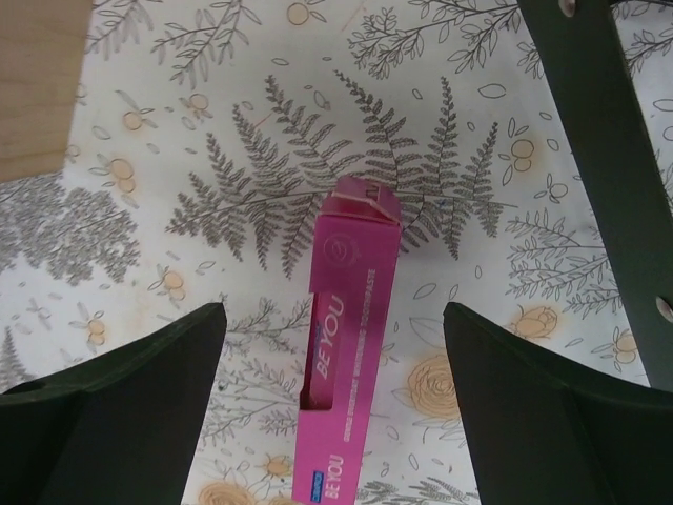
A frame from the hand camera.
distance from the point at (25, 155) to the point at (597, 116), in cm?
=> 21.4cm
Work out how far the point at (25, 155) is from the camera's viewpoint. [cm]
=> 17.3cm
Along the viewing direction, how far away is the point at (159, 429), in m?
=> 0.093m
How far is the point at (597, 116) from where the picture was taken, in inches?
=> 4.5in
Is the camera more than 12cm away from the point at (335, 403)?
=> Yes
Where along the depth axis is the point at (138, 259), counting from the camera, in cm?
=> 21.3cm
